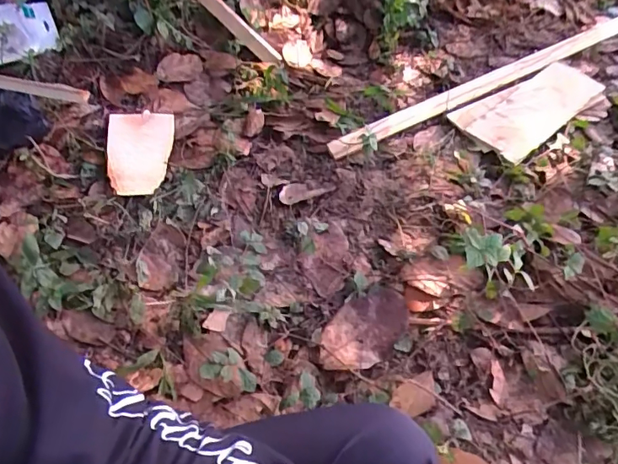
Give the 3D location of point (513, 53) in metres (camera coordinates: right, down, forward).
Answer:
(0.481, -0.420, 1.186)

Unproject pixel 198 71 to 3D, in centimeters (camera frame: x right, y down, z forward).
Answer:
(-23.4, -34.1, 106.8)

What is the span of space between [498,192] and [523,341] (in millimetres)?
288

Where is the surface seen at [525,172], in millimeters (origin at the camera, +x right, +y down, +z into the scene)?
(393, -108, 913)

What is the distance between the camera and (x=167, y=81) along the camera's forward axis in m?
1.035

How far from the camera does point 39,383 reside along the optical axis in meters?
0.321

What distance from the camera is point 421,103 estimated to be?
1.003 meters

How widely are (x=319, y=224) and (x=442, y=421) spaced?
34.3 cm

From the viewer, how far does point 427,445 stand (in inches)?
16.29

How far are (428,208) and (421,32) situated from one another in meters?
0.499

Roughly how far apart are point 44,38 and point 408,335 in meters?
0.856

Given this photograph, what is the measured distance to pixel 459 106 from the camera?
1.028m

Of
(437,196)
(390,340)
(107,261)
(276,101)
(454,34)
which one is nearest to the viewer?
(390,340)

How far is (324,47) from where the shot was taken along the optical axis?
1125mm

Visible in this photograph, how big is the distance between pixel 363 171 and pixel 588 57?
0.624m

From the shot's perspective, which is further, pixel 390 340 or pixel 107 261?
pixel 107 261

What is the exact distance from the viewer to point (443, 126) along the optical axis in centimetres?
100.7

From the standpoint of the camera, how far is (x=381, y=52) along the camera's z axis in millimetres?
1150

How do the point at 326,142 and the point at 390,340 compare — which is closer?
the point at 390,340

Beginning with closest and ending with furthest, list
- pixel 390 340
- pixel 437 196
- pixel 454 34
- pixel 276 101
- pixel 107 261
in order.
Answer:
pixel 390 340 < pixel 107 261 < pixel 437 196 < pixel 276 101 < pixel 454 34

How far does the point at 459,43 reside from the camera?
47.08 inches

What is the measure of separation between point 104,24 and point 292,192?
50.3cm

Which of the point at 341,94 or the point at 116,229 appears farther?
the point at 341,94
